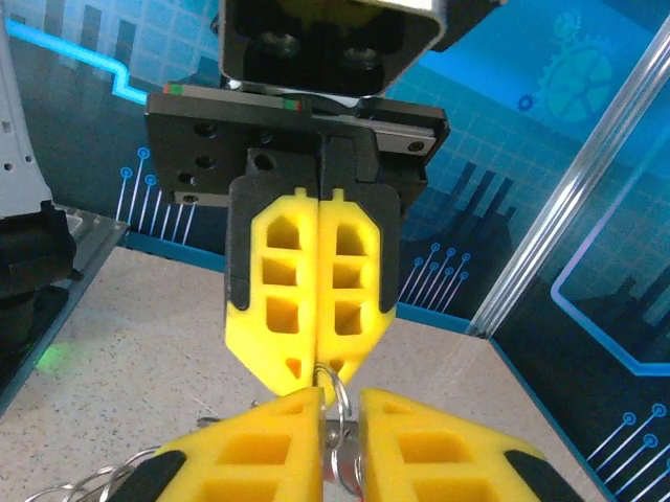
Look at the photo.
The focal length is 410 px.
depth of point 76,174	629 millimeters
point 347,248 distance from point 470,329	821 millimeters
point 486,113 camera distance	689 millimeters
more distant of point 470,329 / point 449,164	point 470,329
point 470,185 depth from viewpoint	747 millimeters
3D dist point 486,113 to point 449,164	102 millimeters
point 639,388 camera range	585 millimeters
